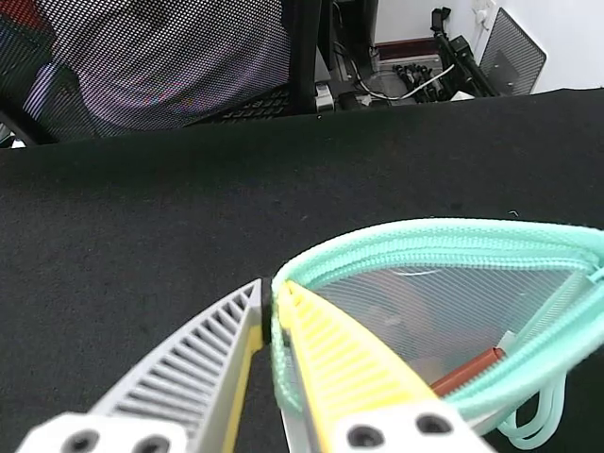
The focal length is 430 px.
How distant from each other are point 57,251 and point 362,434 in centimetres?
38.1

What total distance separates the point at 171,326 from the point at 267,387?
8.9 centimetres

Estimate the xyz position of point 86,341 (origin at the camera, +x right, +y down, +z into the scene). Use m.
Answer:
(-0.166, 0.082, 0.331)

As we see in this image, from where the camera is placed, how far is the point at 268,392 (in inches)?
11.46

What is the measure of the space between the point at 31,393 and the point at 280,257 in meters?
0.211

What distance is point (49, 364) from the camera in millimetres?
327

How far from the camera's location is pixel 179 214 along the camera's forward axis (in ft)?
1.230

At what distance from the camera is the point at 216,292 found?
331 millimetres

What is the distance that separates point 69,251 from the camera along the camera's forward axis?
37.9 centimetres

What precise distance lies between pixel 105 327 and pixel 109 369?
35mm

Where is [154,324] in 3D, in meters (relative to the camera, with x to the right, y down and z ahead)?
(-0.112, 0.068, 0.328)

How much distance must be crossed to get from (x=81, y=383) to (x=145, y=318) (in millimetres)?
63

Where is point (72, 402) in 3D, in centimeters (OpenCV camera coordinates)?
(-16.5, 12.1, 30.9)

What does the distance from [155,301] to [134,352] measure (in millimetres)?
40

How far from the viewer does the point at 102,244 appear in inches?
14.77

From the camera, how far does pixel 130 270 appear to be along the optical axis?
0.356 metres

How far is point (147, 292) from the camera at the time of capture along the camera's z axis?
342 mm

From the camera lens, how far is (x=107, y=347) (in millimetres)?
325
